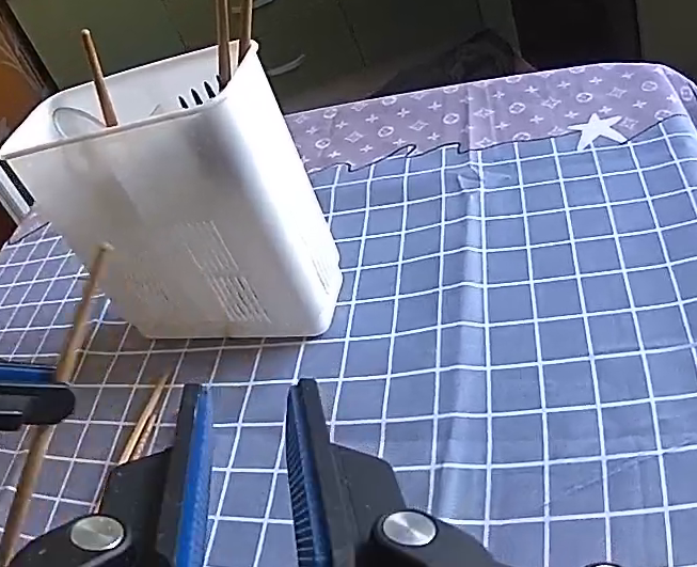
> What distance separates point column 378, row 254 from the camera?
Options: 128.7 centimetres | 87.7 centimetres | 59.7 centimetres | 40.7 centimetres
40.7 centimetres
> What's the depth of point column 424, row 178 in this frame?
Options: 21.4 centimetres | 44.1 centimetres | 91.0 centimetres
44.1 centimetres
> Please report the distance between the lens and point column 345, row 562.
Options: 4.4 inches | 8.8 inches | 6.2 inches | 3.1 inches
3.1 inches
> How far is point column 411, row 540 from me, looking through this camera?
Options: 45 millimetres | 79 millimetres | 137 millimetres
79 millimetres
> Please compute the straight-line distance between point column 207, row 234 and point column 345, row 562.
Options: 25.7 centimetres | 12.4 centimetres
25.7 centimetres
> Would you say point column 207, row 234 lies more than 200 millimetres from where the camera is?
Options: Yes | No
Yes
